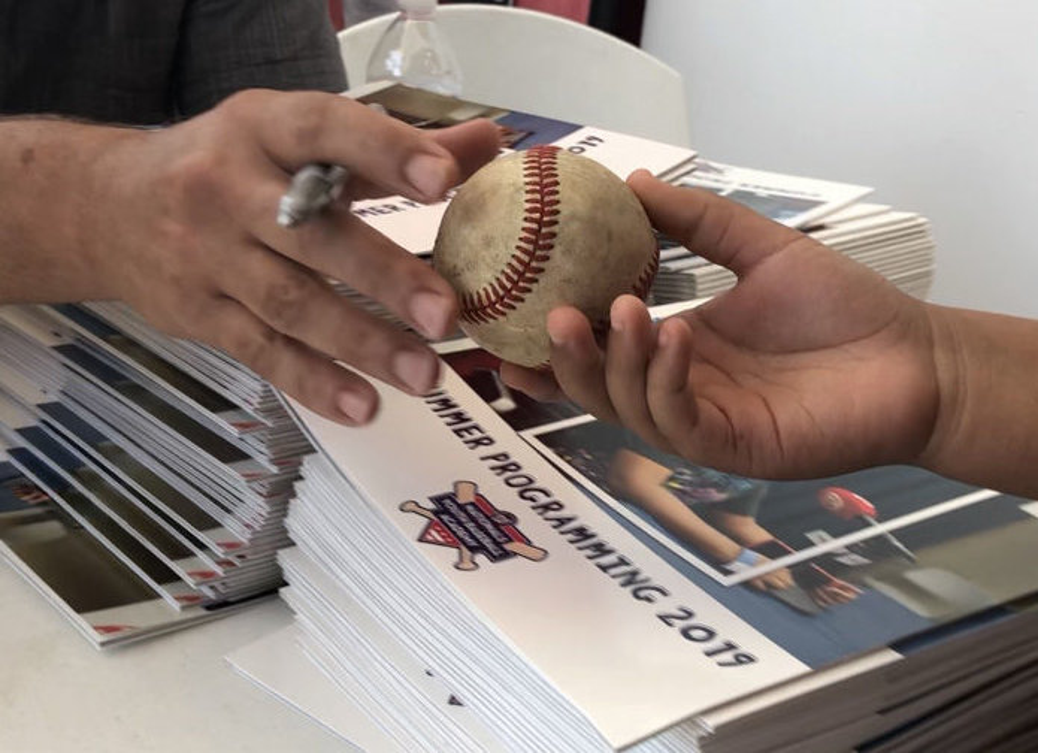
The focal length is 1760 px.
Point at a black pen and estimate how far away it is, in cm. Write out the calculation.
Location: (314, 188)
Opposite edges: (281, 226), (386, 109)
Size in pixels = √((386 - 281)² + (226 - 109)²) = 157 px
Physical size ≈ 4.9 cm
Depth = focal length · physical size / size in pixels = 1760 · 4.9 / 157 = 54.9 cm
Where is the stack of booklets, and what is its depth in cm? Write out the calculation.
Location: (811, 215)
Opposite edges: (668, 242), (931, 233)
Size in pixels = √((931 - 668)² + (242 - 233)²) = 263 px
Physical size ≈ 13.1 cm
Depth = focal length · physical size / size in pixels = 1760 · 13.1 / 263 = 87.7 cm
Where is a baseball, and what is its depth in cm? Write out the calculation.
Location: (541, 248)
Opposite edges: (457, 293), (636, 197)
Size in pixels = √((636 - 457)² + (293 - 197)²) = 203 px
Physical size ≈ 6.9 cm
Depth = focal length · physical size / size in pixels = 1760 · 6.9 / 203 = 59.8 cm
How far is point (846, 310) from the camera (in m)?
0.651
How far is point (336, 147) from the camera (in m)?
0.552
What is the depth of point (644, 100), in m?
1.178
